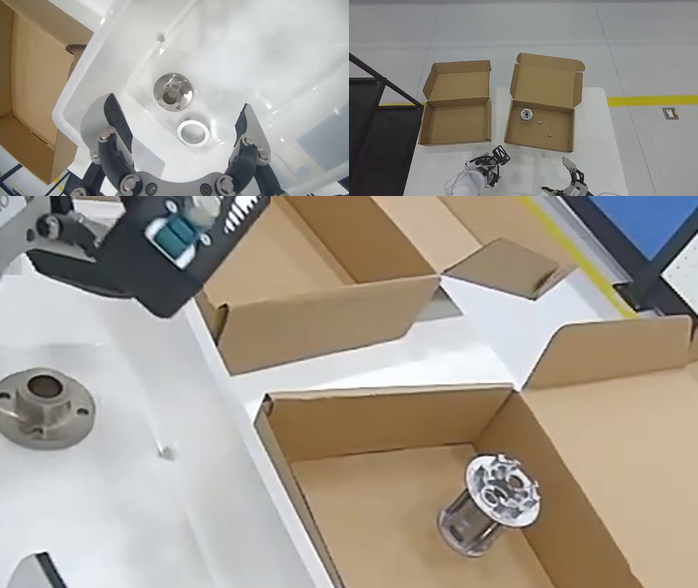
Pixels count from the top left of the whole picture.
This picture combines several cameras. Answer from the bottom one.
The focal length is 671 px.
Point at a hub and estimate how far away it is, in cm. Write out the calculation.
Pixel: (39, 404)
Opposite edges: (42, 367), (42, 450)
Size in the image = 450 − 367 = 83 px
True size ≈ 4.8 cm
Distance from the camera = focal length × true size ÷ size in the image = 671 × 4.8 ÷ 83 = 38.8 cm
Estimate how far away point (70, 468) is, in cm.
37.1
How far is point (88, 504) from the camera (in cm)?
36.4
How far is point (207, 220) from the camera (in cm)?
24.8
